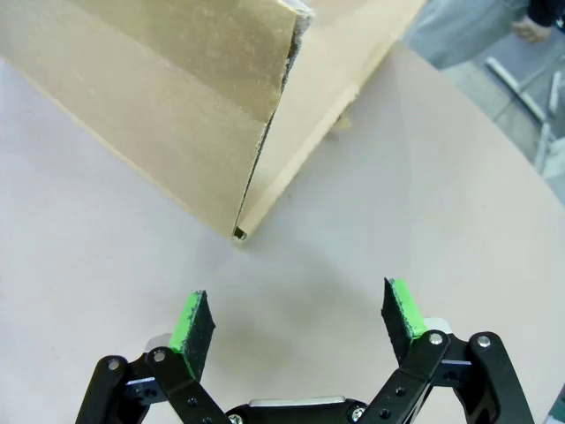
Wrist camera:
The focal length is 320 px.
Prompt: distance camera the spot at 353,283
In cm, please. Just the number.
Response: 25.1

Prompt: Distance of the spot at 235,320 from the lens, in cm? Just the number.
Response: 23.6

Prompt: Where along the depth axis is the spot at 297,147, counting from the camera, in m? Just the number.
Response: 0.257

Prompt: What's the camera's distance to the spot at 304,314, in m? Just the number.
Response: 0.243

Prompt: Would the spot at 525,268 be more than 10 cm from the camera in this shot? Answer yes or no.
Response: Yes.

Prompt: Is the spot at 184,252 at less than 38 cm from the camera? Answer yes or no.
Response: Yes.

